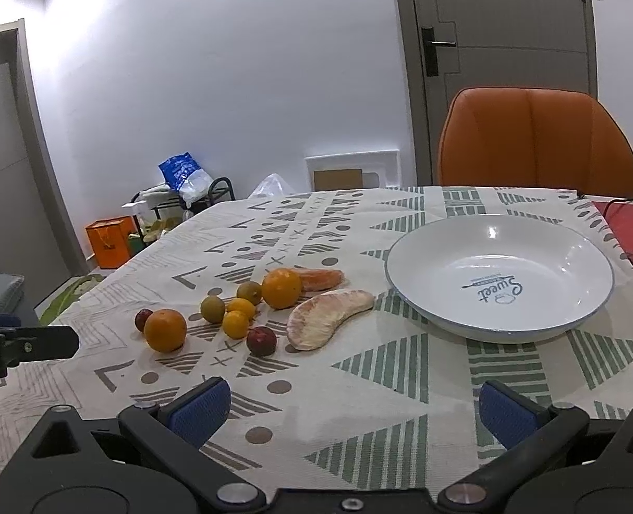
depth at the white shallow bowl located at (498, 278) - 0.3 m
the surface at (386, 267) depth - 0.3 m
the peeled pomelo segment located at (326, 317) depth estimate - 0.3 m
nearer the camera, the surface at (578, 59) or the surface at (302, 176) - the surface at (578, 59)
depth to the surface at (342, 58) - 1.7 m
